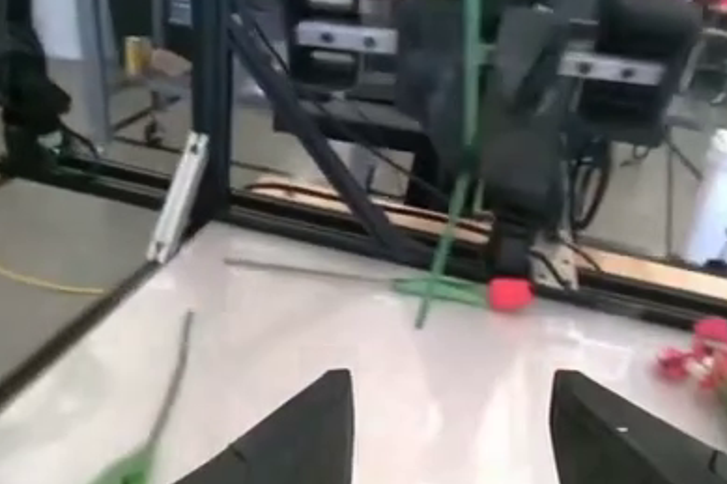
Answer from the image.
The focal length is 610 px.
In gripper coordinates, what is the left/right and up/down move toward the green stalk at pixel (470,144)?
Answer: right 2.1 centimeters; up 2.6 centimeters
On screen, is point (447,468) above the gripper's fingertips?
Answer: no
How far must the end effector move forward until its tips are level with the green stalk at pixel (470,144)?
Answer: approx. 16.5 centimeters
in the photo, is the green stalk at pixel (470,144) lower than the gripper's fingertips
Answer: no
